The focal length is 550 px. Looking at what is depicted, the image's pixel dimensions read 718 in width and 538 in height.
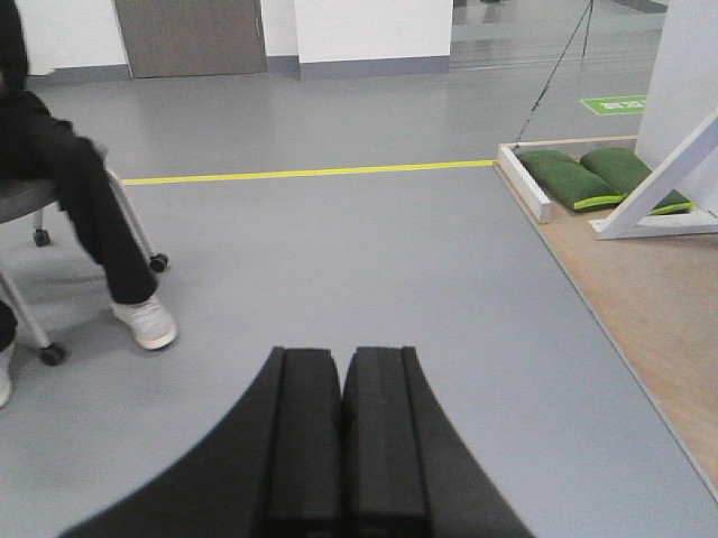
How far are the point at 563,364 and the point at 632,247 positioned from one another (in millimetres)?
599

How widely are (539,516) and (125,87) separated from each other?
3.626 meters

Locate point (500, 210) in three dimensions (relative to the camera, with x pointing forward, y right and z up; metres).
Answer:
(2.004, 0.567, 0.128)

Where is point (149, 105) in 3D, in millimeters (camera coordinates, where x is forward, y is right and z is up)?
(3356, -1171, 843)

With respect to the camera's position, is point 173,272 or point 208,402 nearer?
point 208,402

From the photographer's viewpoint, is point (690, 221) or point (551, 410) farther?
point (690, 221)

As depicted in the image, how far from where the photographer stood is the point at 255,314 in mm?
1592

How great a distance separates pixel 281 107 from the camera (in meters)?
3.197

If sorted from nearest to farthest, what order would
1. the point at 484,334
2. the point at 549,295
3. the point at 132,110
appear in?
the point at 484,334, the point at 549,295, the point at 132,110

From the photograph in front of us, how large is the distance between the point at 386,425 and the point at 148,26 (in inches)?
161.99

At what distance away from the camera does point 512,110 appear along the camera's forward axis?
2915 mm

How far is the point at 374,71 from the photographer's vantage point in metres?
3.594

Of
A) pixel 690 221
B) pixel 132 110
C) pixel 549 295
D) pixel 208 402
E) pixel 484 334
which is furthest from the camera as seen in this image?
pixel 132 110

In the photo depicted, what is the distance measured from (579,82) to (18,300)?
307.1 cm

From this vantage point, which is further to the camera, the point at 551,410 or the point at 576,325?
the point at 576,325

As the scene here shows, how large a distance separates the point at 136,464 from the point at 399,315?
746 millimetres

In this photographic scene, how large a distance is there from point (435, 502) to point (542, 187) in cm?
213.8

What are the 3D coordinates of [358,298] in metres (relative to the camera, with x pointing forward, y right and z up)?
(1.621, 0.042, -0.157)

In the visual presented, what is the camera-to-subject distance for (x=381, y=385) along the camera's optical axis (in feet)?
0.393

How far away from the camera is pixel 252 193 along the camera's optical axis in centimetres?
226.1

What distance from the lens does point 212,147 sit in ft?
8.945

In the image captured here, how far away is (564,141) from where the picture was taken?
227.5 centimetres

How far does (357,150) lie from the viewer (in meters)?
2.585
